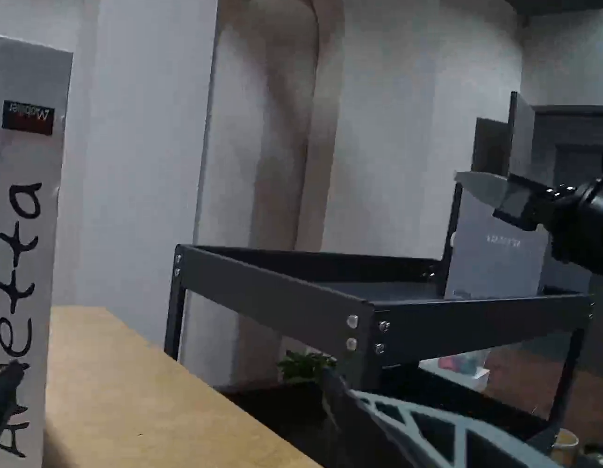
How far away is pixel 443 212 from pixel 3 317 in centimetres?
367.5

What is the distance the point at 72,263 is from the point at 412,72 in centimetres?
220.8

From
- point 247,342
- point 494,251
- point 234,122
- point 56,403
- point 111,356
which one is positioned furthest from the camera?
point 247,342

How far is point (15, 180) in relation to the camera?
0.20 m

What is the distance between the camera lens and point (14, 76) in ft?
0.64

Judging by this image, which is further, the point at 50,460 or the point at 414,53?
the point at 414,53

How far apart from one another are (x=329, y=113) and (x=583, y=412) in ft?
7.81

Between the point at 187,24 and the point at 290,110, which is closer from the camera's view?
the point at 187,24

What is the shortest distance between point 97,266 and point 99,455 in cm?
141.3

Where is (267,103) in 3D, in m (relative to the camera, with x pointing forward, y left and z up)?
(2.309, 0.151, 0.656)

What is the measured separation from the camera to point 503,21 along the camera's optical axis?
13.449 ft

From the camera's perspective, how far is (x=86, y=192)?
151.4cm

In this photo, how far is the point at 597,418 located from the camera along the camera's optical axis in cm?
276.0

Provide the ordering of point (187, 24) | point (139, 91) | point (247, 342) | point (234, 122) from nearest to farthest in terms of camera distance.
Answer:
point (139, 91)
point (187, 24)
point (234, 122)
point (247, 342)

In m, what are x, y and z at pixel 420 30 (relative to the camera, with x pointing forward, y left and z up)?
(2.831, -0.727, 1.196)

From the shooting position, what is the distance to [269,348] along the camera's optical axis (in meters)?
2.46

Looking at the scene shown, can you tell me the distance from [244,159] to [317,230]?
0.53 meters

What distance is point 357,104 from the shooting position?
2.48 metres

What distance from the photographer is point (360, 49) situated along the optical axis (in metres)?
2.46

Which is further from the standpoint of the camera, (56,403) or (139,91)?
(139,91)

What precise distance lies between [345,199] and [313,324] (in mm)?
2078

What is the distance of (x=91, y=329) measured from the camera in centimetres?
56.9

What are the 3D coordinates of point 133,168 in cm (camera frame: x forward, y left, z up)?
(163.5, 60.9, 25.8)
